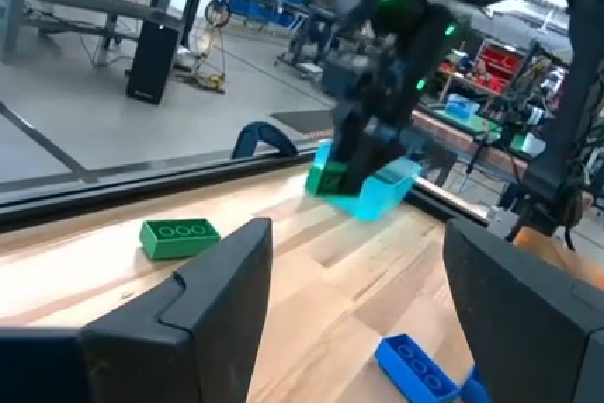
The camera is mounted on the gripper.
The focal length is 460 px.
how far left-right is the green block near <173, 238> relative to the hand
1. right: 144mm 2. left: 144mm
2. left: 144mm
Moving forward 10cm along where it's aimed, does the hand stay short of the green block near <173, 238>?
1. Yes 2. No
1. Yes
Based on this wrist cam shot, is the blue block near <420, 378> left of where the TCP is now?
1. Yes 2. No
2. No
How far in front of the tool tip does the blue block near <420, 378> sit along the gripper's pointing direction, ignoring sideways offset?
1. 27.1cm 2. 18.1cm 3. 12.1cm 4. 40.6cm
2. 18.1cm
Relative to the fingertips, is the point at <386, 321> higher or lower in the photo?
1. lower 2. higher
1. lower
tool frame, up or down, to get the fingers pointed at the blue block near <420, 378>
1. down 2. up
1. down
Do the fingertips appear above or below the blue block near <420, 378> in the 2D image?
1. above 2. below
1. above
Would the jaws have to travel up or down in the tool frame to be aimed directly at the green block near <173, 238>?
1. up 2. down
2. down
